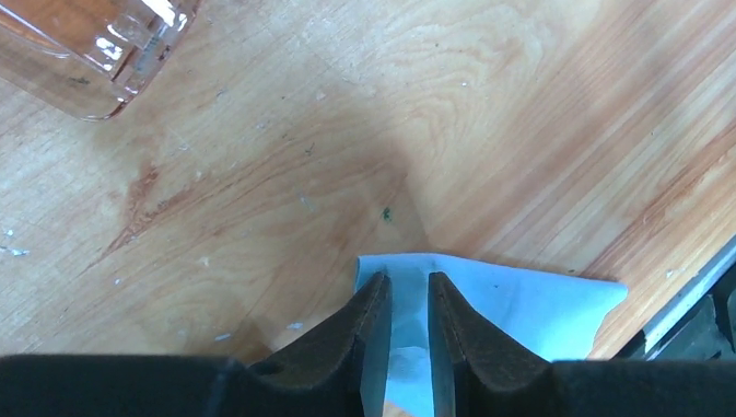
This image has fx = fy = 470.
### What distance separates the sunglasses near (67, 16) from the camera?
Roughly 10 centimetres.

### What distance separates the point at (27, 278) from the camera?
Roughly 11 centimetres.

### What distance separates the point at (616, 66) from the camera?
Roughly 16 centimetres.

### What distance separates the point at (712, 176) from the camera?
Roughly 21 centimetres.

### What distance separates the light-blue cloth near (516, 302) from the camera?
Roughly 18 centimetres.

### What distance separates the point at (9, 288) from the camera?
Roughly 11 centimetres.

